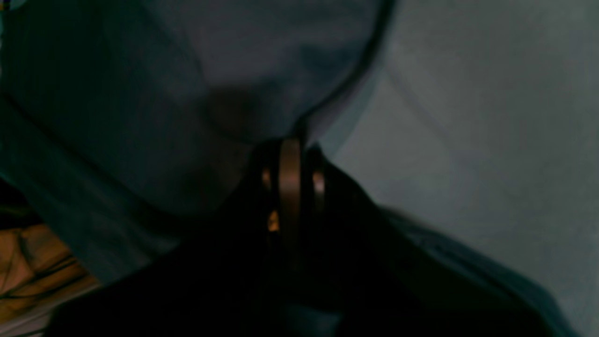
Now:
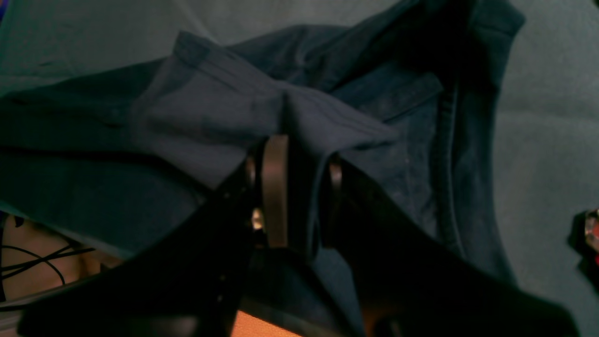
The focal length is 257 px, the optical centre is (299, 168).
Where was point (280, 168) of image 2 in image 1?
moved
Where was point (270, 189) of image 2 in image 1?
moved
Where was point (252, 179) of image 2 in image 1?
on the gripper
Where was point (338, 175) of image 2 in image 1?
on the gripper
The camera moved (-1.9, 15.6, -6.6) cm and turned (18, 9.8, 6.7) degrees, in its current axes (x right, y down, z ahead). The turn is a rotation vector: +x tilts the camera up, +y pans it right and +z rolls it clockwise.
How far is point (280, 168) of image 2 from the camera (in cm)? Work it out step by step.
Same point in image 1: it moved, so can't triangulate
Depth ~ 8.5 cm
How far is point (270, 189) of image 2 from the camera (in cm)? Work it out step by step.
Same point in image 1: it moved, so can't triangulate
Depth ~ 8.4 cm
